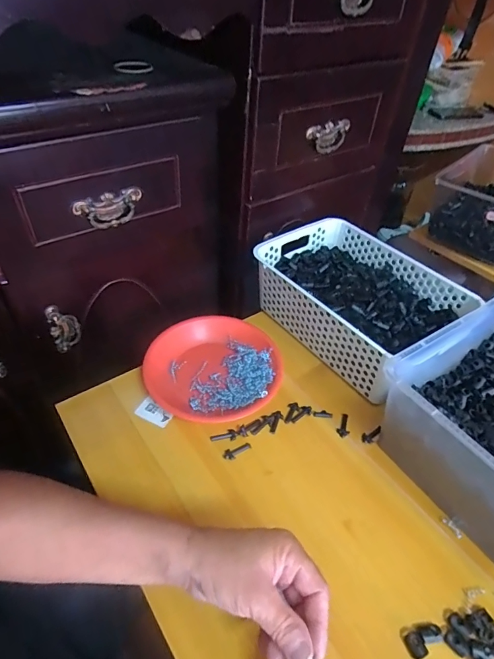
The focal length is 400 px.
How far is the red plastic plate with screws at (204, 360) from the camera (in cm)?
58.8
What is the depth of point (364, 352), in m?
0.597
